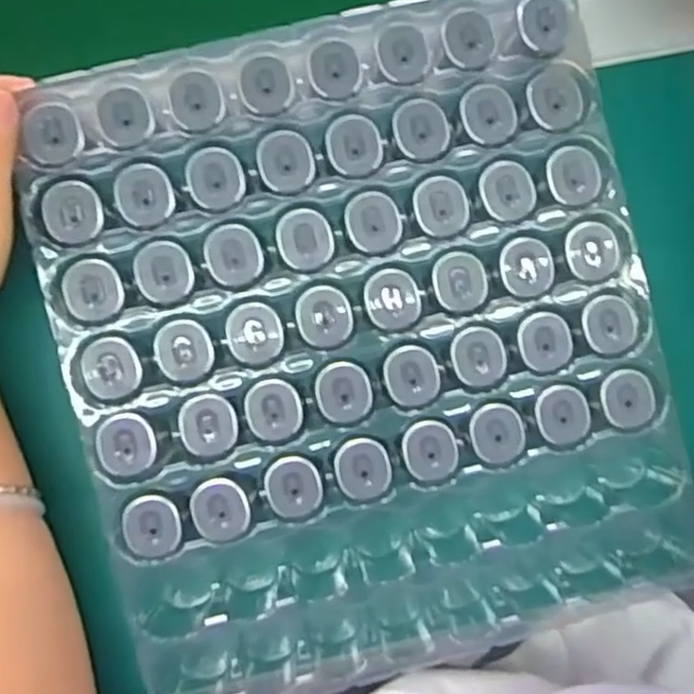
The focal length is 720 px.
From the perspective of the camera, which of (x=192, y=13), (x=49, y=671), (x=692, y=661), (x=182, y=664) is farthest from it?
(x=192, y=13)

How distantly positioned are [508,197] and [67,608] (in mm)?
309

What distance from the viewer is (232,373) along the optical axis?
1.193 ft

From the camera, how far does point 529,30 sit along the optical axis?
1.192ft

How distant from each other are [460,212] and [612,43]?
0.519 ft

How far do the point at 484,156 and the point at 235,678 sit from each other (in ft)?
0.976

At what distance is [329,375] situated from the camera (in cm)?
36.5

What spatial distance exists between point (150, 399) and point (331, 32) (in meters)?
0.205

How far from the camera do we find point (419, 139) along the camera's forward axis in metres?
0.368

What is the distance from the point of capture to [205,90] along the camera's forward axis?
36.4 centimetres

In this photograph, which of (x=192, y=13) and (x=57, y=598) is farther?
(x=192, y=13)

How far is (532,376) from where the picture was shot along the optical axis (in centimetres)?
36.6

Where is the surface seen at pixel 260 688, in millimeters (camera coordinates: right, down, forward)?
(-43, 173, 370)

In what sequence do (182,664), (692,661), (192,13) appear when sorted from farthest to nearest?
(192,13) → (692,661) → (182,664)

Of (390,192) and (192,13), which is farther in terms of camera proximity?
(192,13)

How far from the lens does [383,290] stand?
1.210ft

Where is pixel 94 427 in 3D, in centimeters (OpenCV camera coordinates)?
(-12.3, 3.9, 35.9)

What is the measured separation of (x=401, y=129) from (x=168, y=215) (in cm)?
12.5

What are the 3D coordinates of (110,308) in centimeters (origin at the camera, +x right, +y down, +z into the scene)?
(-11.7, -1.9, 36.4)

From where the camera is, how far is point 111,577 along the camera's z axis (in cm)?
36.6

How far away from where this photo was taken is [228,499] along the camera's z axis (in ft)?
1.180

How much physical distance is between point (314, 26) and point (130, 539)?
0.271 m
